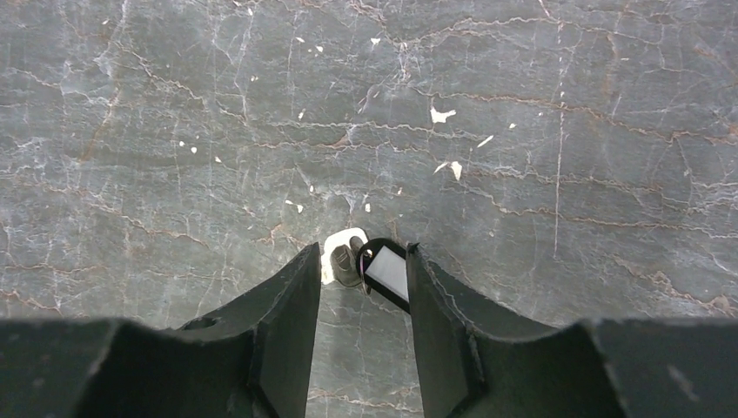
In this photo, does the spot at pixel column 341, row 124 lie less than 0.22 m from the point the shot was taken from?
A: No B: Yes
B

Could you estimate how far the spot at pixel column 146, row 287 is from the camera?
A: 0.088 m B: 0.181 m C: 0.371 m D: 0.760 m
B

Which is nearest the camera out of the spot at pixel column 48, row 77 and the spot at pixel column 454, row 254?
A: the spot at pixel column 48, row 77 B: the spot at pixel column 454, row 254
B

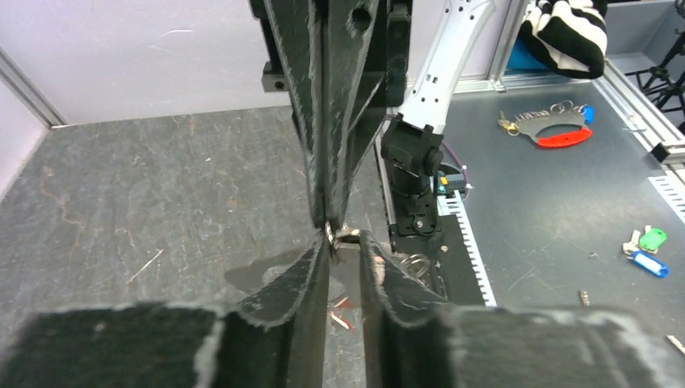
In this photo, does the spot at pixel column 300, row 184 lie less than 0.4 m from the point the shot was taken from?
A: Yes B: No
B

Could you estimate how far the spot at pixel column 501, row 114 is from the camera?
A: 0.724 m B: 0.473 m
A

Which is nearest the camera out of the spot at pixel column 508, row 173 and the spot at pixel column 339, row 180?
A: the spot at pixel column 508, row 173 B: the spot at pixel column 339, row 180
B

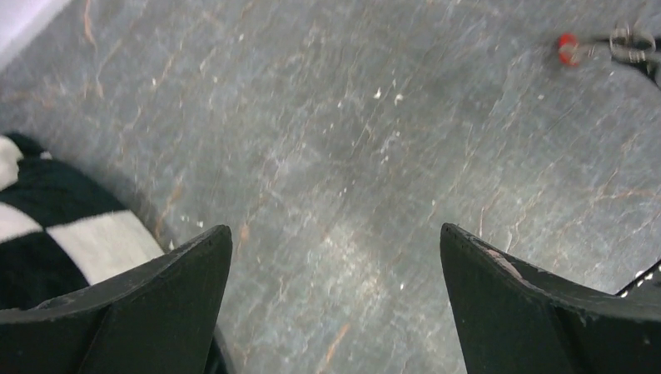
In this photo, does the spot at pixel column 531, row 42 lie less than 0.9 m from the point the shot was taken from?
A: Yes B: No
A

Could you estimate how far the spot at pixel column 525, row 320 is from the camera?
A: 0.080 m B: 0.140 m C: 0.046 m D: 0.244 m
A

Which is nearest the camera out of the spot at pixel column 61, row 132 and the spot at pixel column 625, row 227?
A: the spot at pixel column 61, row 132 B: the spot at pixel column 625, row 227
B

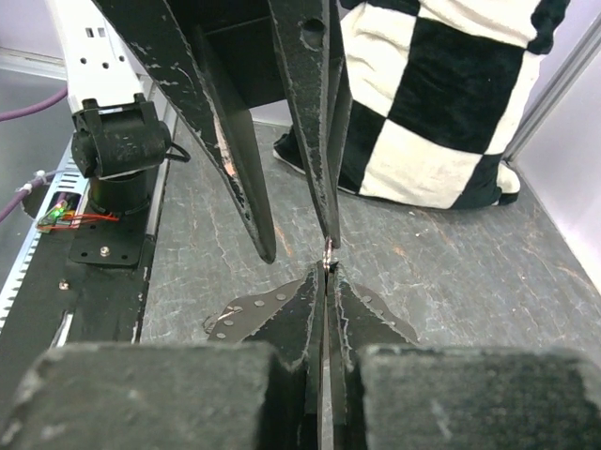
In this photo, does the spot at pixel column 366, row 28 lie less than 1 m from the point the shot was taken from?
A: Yes B: No
A

Could you estimate how far the spot at pixel column 476, row 186 is from the camera?
A: 0.379 m B: 0.632 m
B

Which is nearest the camera out of the spot at pixel column 4, row 298 and the spot at pixel column 580, row 61?
A: the spot at pixel column 580, row 61 B: the spot at pixel column 4, row 298
B

